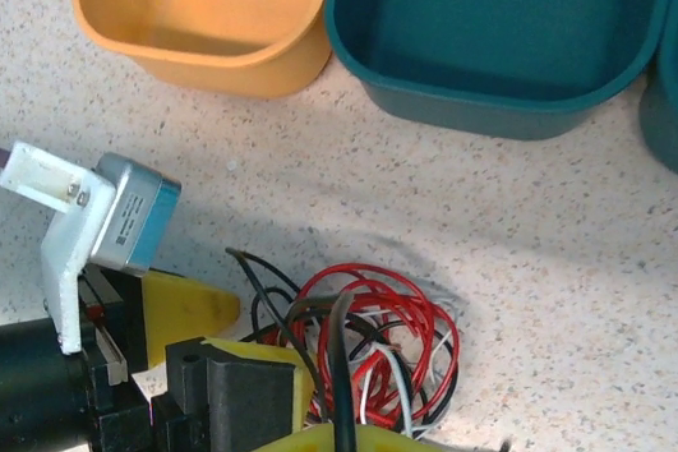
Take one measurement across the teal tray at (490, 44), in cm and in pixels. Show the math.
True size ≈ 15.1 cm
Edges: (333, 46), (655, 46)
Apparent size = 655 - 333 = 322 px
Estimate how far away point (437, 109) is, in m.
0.265
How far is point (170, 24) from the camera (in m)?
0.357
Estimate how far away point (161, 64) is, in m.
0.295
